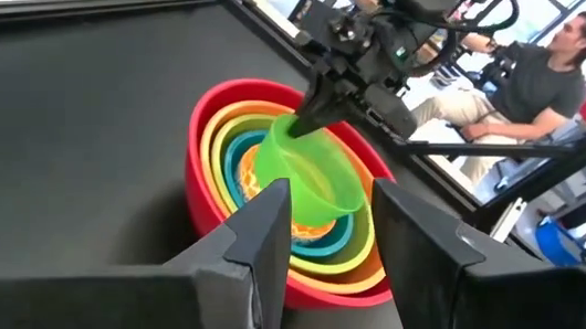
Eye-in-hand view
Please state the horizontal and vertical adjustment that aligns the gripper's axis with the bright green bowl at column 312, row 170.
It's 0.4 cm to the right and 11.2 cm down in the gripper's frame.
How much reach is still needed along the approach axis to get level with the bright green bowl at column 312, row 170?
Around 25.3 cm to go.
